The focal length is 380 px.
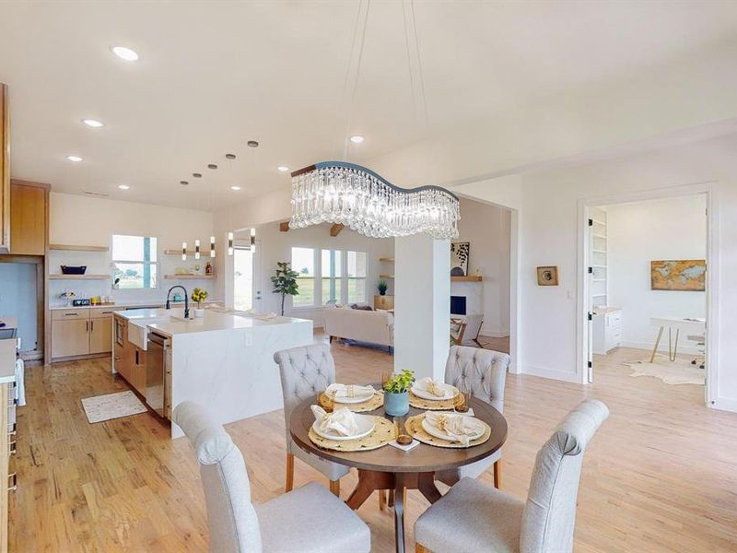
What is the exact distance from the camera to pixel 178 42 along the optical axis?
92.7 inches

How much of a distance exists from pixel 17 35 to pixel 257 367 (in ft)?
9.85

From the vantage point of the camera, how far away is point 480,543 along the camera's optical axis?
139 cm

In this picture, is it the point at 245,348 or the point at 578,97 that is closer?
the point at 578,97

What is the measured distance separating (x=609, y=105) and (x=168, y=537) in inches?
154

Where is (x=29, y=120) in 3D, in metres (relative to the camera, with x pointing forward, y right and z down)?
(3.55, -3.04, -1.40)

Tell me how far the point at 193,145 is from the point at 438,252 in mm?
2856

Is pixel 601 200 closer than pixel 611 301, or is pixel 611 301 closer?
pixel 601 200

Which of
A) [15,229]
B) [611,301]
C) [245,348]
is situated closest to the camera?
[245,348]

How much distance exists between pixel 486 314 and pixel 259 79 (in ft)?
25.3

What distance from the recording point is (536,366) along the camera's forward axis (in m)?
5.23

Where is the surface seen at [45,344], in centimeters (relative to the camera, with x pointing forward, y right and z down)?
(599, -488, 103)

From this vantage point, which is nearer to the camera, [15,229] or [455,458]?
[455,458]

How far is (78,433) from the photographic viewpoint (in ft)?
11.5

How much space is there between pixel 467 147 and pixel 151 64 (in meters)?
2.53

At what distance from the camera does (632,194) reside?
448cm

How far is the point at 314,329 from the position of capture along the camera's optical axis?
9.67 metres

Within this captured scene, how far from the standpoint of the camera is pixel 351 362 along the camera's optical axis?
6.23 metres

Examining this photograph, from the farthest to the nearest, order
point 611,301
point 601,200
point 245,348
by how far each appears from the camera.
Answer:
point 611,301 > point 601,200 > point 245,348

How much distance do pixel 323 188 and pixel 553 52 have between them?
1.70 metres

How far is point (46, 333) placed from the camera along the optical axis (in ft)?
19.6

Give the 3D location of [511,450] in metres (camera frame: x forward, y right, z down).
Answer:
(3.05, 1.16, 1.40)

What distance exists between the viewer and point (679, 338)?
655 centimetres
